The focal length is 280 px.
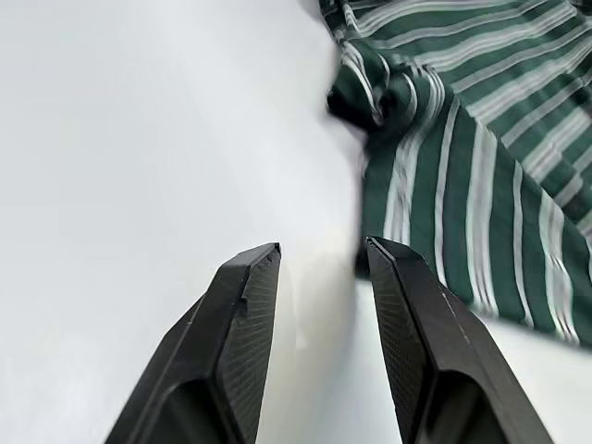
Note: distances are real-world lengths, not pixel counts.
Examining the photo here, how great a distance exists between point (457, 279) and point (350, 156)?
81 mm

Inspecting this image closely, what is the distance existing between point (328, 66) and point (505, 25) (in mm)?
164

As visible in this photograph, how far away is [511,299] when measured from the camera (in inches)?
5.43

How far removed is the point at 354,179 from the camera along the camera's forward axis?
144 millimetres

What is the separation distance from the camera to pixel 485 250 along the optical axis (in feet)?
0.466

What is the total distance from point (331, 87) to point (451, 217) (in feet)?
0.324

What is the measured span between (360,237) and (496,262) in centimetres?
7.3

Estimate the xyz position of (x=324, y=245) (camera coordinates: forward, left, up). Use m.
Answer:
(0.122, -0.011, -0.003)

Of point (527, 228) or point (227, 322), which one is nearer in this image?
point (227, 322)

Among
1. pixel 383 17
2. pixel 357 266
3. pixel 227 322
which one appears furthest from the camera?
pixel 383 17

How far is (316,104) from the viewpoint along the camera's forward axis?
6.20 inches

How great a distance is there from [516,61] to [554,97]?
3.9cm

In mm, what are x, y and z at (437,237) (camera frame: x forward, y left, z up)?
(136, -67, 0)

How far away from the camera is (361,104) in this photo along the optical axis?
15.2cm

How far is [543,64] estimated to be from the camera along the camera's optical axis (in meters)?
0.218

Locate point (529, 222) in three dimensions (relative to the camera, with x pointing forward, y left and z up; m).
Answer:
(0.153, -0.125, 0.008)

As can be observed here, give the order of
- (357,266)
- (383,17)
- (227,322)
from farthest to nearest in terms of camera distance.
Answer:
(383,17) > (357,266) > (227,322)

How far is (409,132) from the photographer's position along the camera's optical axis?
149 millimetres

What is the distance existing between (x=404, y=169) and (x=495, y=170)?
0.053 meters

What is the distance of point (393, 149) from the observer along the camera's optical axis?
14.9 centimetres

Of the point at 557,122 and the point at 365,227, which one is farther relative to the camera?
the point at 557,122

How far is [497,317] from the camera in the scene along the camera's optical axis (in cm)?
13.4
